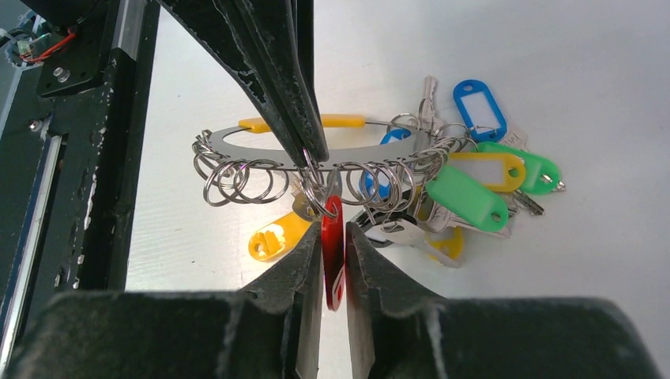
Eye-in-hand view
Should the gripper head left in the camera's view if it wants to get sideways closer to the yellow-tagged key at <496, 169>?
No.
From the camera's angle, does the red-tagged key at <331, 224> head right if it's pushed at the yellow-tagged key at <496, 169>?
Yes.
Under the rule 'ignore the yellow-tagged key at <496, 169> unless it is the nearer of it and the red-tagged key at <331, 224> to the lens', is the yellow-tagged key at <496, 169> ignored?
Yes.
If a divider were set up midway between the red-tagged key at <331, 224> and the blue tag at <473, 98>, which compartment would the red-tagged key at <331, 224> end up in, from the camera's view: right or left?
Left.
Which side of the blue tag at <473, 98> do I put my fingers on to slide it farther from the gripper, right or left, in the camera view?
Left.
